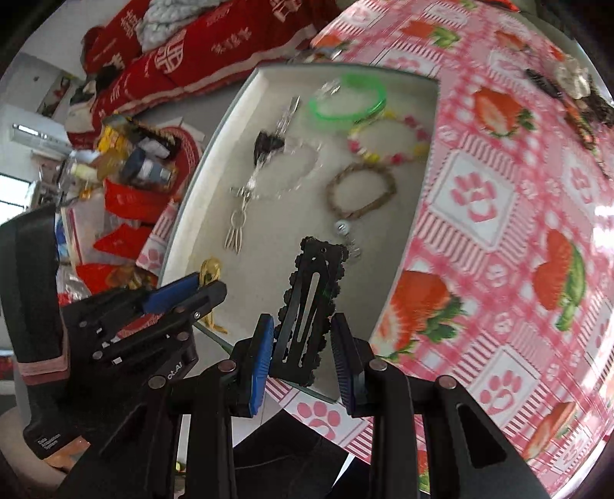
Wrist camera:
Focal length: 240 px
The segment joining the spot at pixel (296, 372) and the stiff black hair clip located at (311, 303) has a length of 3.9 cm.
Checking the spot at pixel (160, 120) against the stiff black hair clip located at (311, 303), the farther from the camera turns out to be the spot at pixel (160, 120).
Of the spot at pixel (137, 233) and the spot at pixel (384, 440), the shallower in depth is the spot at pixel (384, 440).
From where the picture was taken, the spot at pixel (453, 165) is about 16.4 cm away.
